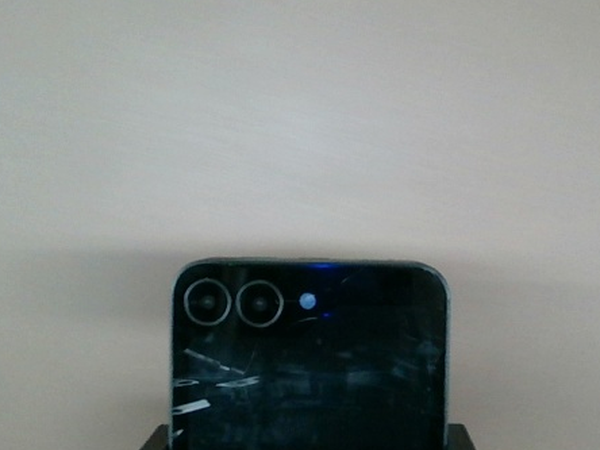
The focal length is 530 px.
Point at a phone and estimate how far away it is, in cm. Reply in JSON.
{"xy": [307, 430], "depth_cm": 12.6}
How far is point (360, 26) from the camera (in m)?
0.213
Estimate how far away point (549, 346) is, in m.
0.231
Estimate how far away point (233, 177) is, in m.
0.215
